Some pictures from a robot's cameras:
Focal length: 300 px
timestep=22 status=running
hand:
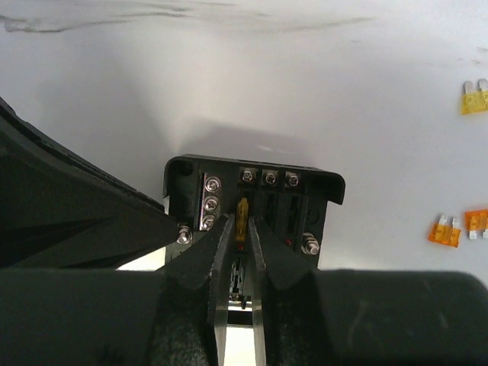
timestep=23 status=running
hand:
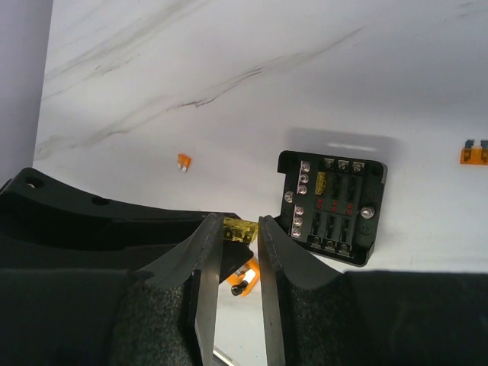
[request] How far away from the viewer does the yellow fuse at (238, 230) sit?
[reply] 14.1 centimetres
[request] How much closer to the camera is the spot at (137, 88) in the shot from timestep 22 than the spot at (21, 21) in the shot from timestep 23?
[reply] 36.1 centimetres
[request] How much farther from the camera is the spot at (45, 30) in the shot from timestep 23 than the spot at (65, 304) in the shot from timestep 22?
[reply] 51.9 centimetres
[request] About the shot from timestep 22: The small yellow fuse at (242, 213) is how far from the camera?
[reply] 14.9 centimetres
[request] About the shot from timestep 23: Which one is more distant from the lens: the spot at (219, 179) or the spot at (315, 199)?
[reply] the spot at (219, 179)
